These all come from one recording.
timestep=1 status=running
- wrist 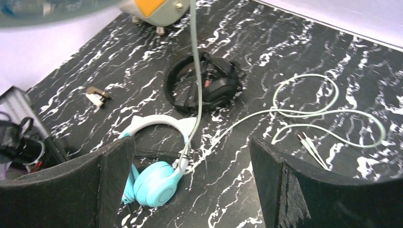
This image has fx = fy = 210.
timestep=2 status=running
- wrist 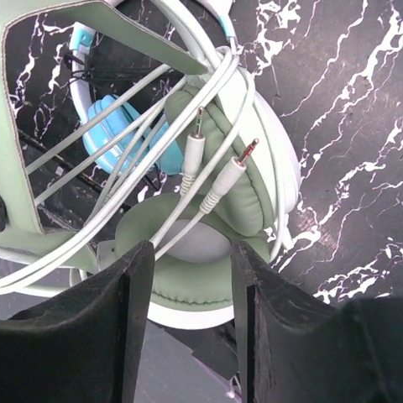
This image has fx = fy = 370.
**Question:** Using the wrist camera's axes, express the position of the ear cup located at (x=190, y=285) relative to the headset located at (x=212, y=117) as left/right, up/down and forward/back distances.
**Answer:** left 0.013 m, down 0.088 m, forward 0.028 m

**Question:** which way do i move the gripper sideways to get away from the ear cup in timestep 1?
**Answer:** right

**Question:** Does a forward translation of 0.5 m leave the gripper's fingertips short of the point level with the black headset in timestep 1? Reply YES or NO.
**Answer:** NO

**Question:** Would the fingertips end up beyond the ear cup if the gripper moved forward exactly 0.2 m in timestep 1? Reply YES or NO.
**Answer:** YES

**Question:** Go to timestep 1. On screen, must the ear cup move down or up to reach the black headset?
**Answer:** up

